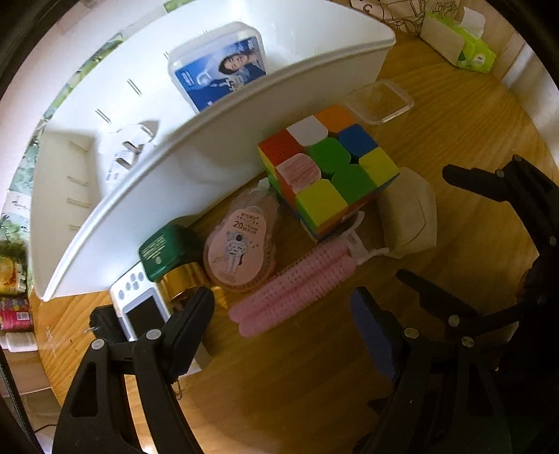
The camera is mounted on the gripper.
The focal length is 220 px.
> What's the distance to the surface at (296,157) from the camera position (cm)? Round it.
10
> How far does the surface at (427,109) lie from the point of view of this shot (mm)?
159
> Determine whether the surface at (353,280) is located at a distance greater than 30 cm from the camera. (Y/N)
N
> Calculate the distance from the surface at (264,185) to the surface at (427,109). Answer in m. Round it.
0.19
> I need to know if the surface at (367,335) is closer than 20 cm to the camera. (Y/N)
Y
